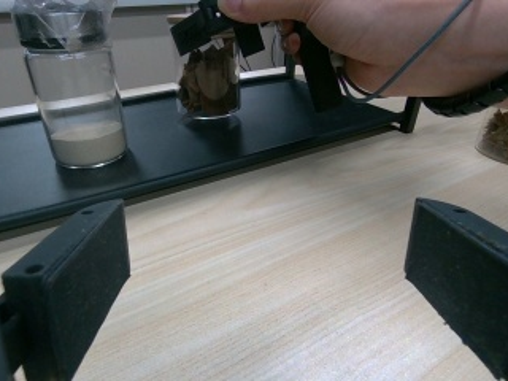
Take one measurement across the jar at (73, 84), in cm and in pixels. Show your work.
Real size ≈ 5.5 cm
Edges: (35, 95), (115, 74)
Size in pixels = √((115 - 35)² + (95 - 74)²) = 83 px
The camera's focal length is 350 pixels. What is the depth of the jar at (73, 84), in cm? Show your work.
Depth = focal length · real size / size in pixels = 350 · 5.5 / 83 = 23.2 cm
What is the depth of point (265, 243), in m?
0.202
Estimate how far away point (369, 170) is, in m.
0.277
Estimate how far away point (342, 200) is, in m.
0.240
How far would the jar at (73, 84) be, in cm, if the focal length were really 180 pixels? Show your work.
Depth = focal length · real size / size in pixels = 180 · 5.5 / 83 = 11.9 cm
